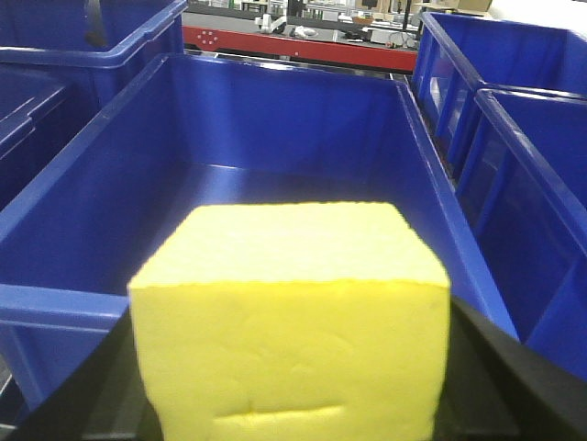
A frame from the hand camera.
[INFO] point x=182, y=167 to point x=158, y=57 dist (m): 0.166
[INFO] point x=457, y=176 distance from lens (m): 0.740
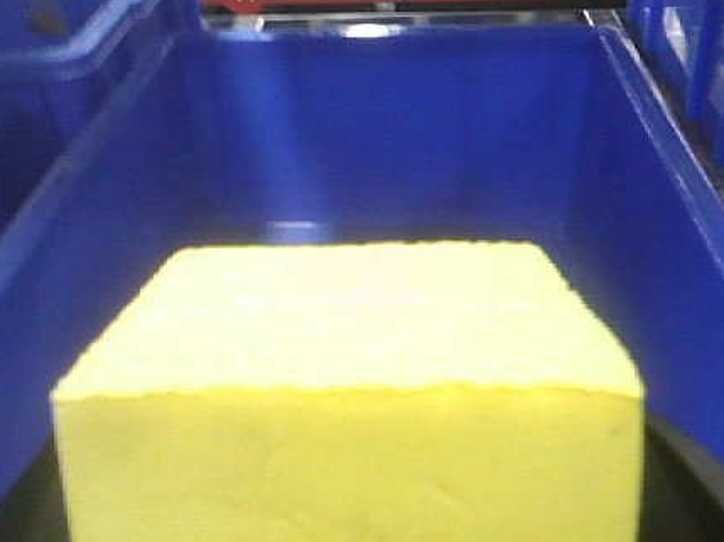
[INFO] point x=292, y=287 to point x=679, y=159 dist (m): 0.413
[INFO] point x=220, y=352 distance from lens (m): 0.078
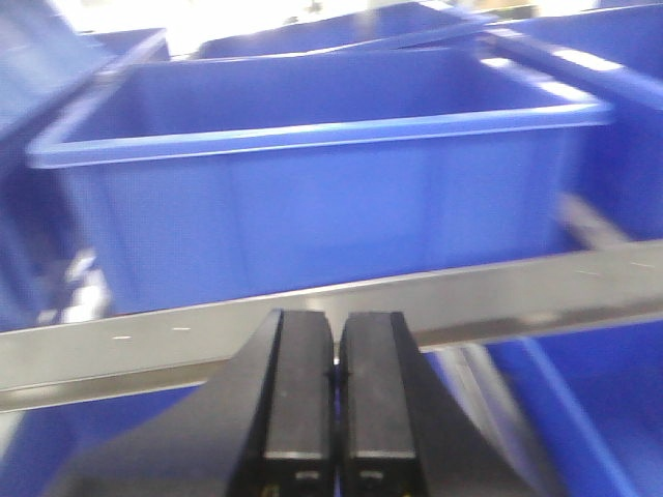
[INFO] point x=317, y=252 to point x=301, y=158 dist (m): 0.088
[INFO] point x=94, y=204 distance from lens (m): 0.427
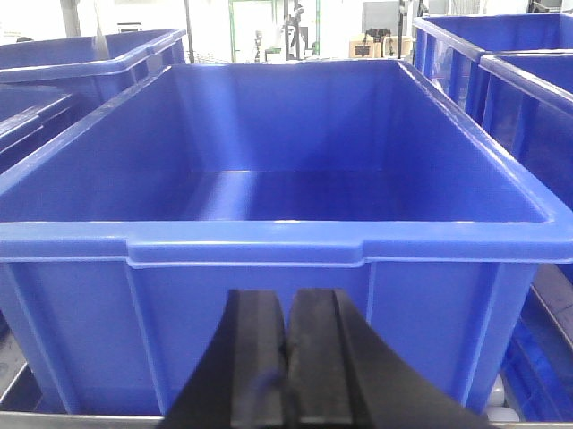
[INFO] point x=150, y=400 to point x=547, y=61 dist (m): 0.658
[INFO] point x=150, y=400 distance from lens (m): 0.301
